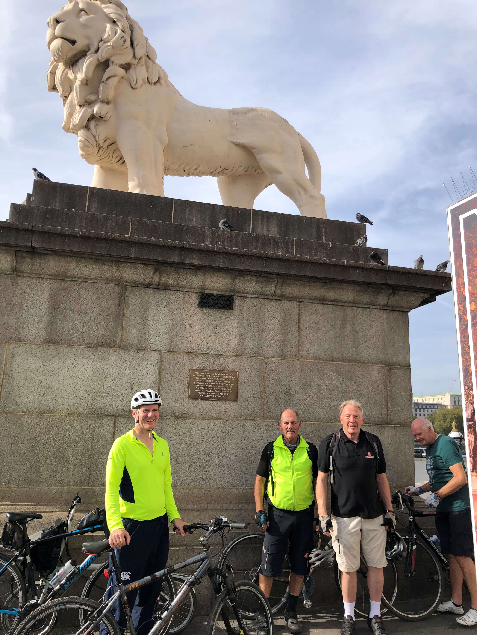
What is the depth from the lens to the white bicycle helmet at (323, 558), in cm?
549.6
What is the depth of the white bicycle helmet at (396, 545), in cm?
560.9
